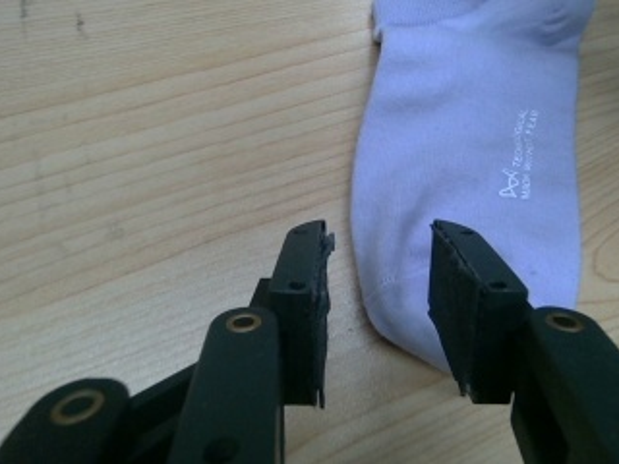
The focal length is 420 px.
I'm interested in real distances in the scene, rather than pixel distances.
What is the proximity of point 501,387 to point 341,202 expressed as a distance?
84mm

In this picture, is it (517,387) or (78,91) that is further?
(78,91)

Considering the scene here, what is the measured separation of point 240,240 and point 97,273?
44 mm

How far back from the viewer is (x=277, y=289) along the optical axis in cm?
7.4

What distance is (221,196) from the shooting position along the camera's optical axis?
145 mm

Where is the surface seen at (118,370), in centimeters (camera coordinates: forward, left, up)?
(12.0, 5.3, -3.9)

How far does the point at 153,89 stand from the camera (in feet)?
0.541

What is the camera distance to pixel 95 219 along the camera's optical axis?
0.140m

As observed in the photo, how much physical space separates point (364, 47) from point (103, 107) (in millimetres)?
107

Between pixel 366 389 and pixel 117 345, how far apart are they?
0.237ft

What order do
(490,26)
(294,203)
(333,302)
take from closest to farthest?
(333,302) < (294,203) < (490,26)

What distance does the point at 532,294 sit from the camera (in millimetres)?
114

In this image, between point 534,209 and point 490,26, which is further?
point 490,26

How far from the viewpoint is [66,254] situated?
13.5 centimetres

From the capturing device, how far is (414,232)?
119mm

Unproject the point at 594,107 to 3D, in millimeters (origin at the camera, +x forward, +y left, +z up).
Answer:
(167, -119, 52)

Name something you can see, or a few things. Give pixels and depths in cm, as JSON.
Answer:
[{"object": "sock", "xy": [478, 165], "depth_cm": 14.1}]

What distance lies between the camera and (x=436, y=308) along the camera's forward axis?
0.303 ft
